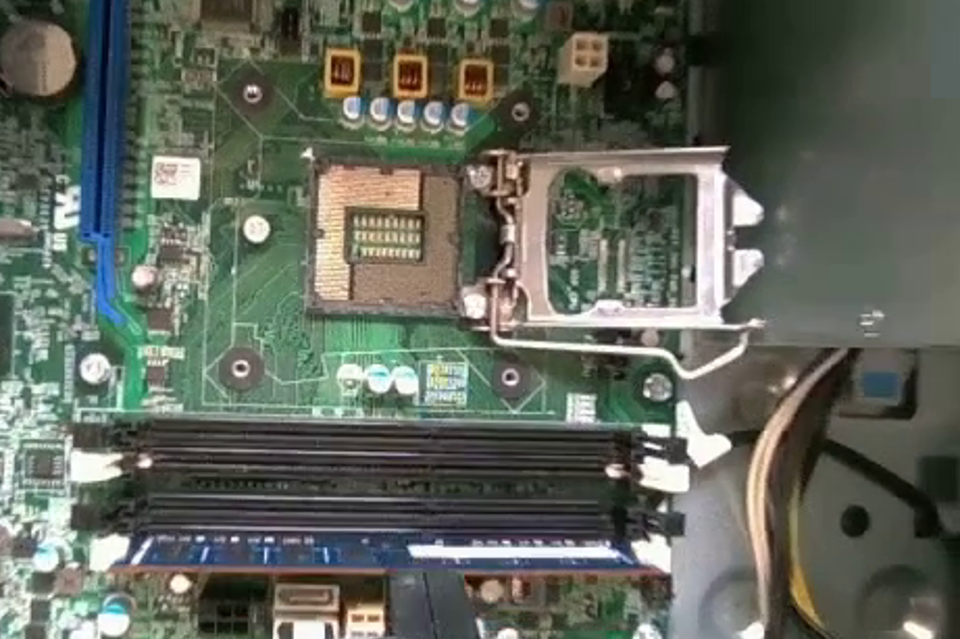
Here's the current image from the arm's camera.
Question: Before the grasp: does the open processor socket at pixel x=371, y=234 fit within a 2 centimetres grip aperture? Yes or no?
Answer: No

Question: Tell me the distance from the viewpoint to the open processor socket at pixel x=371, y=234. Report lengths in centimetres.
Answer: Approximately 22.7 centimetres.

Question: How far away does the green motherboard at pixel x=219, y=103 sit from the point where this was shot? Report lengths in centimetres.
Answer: I'd say 22.4 centimetres.

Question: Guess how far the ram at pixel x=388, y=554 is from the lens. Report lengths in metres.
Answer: 0.210 metres or so.

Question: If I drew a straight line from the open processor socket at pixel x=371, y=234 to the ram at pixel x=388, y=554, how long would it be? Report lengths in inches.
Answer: About 3.4 inches apart.

